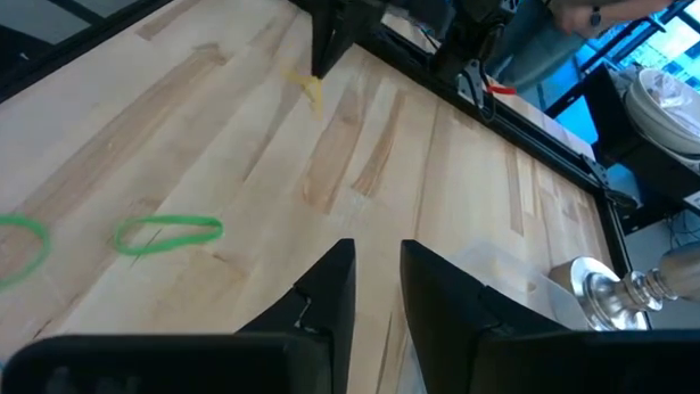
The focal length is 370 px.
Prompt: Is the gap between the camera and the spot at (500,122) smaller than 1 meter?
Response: Yes

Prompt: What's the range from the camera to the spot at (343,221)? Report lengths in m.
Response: It's roughly 0.376 meters from the lens.

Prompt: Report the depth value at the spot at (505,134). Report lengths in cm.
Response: The camera is 63.0 centimeters from the spot at (505,134).

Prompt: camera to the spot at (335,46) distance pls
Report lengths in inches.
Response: Its depth is about 13.3 inches.

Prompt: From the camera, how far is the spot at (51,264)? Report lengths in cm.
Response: The camera is 24.3 centimeters from the spot at (51,264).

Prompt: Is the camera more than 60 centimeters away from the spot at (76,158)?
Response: No

